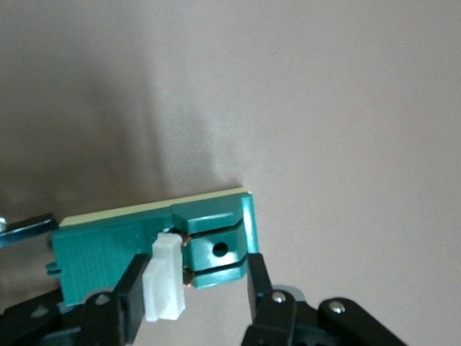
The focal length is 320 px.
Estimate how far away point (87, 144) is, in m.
0.204
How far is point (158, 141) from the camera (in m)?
0.213
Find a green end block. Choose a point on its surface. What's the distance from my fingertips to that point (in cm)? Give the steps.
Where the fingertips would meet: pixel (198, 275), depth ≈ 16.4 cm
Green end block: pixel (95, 246), depth ≈ 18.1 cm
Forward = object depth - fingertip depth = 18.1 - 16.4 = 1.7 cm
Right of the fingertips ≈ -5.9 cm
Down from the fingertips ≈ -1.0 cm
Straight-line distance = sqrt(forward^2 + right^2 + down^2) = sqrt(1.7^2 + (-5.9)^2 + (-1.0)^2) = 6.2 cm
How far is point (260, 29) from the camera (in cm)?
22.0
